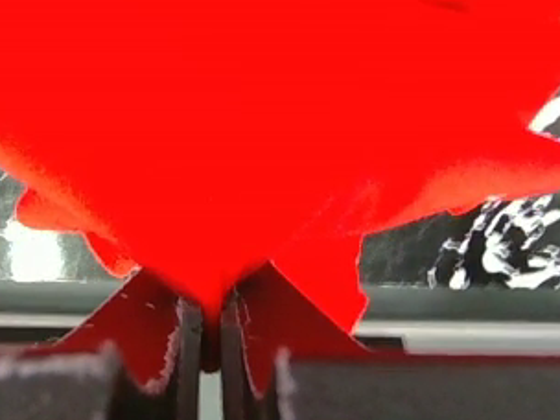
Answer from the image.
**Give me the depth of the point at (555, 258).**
The camera is 31.8 centimetres from the point at (555, 258).

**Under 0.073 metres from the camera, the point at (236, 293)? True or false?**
false

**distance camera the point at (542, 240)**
31.1 centimetres, roughly.

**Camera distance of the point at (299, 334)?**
It's roughly 8.6 centimetres from the lens.

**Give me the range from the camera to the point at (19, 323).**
Roughly 33.2 centimetres from the viewpoint.

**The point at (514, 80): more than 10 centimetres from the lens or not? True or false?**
true

